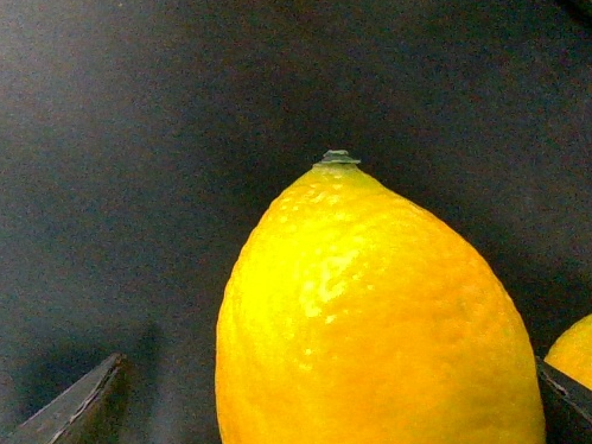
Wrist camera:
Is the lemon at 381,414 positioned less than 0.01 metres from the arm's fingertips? No.
